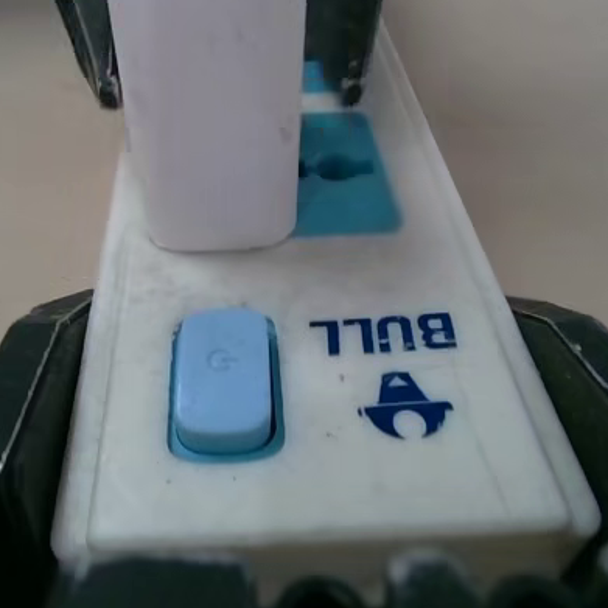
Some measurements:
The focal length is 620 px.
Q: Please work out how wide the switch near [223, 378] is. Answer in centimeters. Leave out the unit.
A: 1.2
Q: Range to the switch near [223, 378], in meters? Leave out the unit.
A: 0.071
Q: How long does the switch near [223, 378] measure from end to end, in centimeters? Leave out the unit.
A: 1.8
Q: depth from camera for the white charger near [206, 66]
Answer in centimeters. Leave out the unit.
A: 7.1
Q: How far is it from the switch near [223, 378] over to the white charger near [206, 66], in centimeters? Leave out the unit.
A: 3.6
